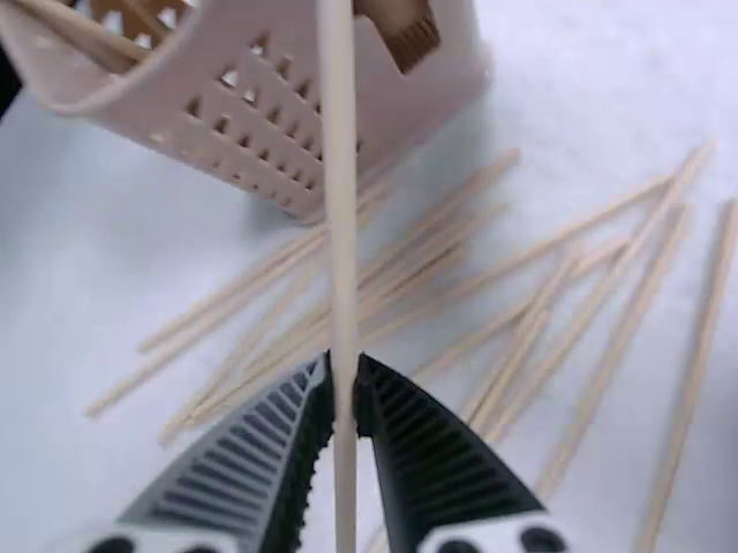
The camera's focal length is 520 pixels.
The camera's distance to the spot at pixel (532, 120) comes out to 26.2 centimetres.
The actual distance between the spot at pixel (720, 398) and the spot at pixel (117, 62) is close to 29.4 centimetres.
The segment joining the spot at pixel (263, 459) and the spot at pixel (436, 216) has a length of 19.9 centimetres.
Of the spot at pixel (597, 451) and the spot at pixel (230, 283), the one farther from the camera is the spot at pixel (230, 283).
The distance of the spot at pixel (230, 283) from the spot at pixel (532, 120) is about 19.0 centimetres.
